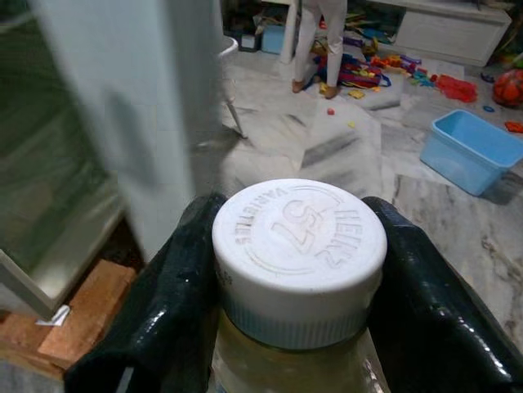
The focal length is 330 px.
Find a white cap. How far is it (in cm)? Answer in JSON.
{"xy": [300, 246], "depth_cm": 6.5}
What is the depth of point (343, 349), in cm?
6.9
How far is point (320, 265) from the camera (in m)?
0.061
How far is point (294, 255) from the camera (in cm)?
6.3
